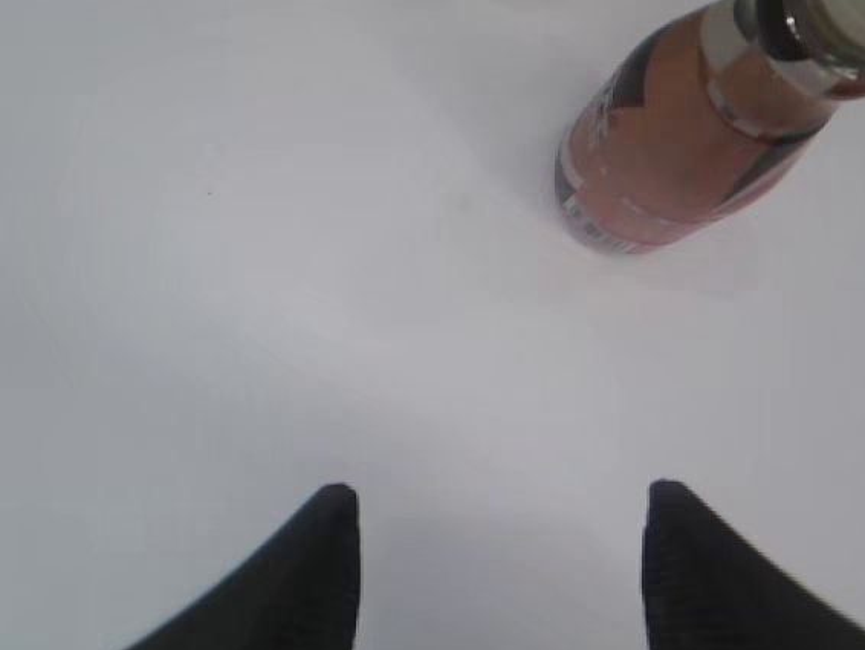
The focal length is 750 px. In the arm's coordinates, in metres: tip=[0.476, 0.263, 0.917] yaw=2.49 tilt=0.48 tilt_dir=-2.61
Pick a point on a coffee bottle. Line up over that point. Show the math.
Coffee bottle: pixel (688, 135)
Where the gripper would land: (418, 459)
Gap right in the picture ≈ 0.059 m
Gap up in the picture ≈ 0.088 m
Picture right, in the arm's axes = (cos(yaw), sin(yaw)) = (cos(2.49), sin(2.49)) = (-0.795, 0.606)
Picture up, in the arm's axes = (-sin(yaw), cos(yaw)) = (-0.606, -0.795)
Move = gap right × picture right + gap up × picture up = 0.059 × (-0.795, 0.606) + 0.088 × (-0.606, -0.795) = (-0.100, -0.034) m
New position = tip + move = (0.476, 0.263) + (-0.100, -0.034) = (0.376, 0.229) m
Distance to move = √((-0.100)² + (-0.034)²) = 0.106 m
Lined up before the move (within 0.02 m)? 0.106 ≥ 0.02, so no
